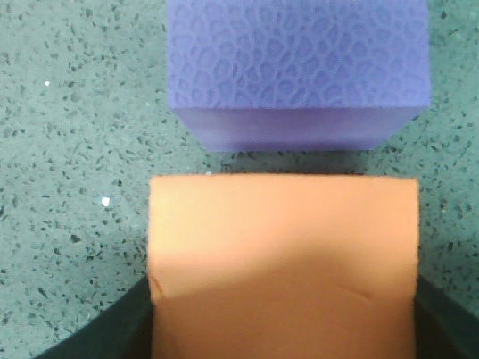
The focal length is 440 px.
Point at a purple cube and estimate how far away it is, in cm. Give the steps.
Location: (270, 75)
Edge pixels: (169, 75), (429, 75)
Size in pixels = 429 - 169 = 260 px
Physical size: about 6.0 cm
Depth = focal length * physical size / size in pixels = 440 * 6.0 / 260 = 10.2 cm
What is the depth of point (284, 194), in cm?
9.9
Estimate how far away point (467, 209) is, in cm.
15.8
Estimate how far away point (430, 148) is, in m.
0.159
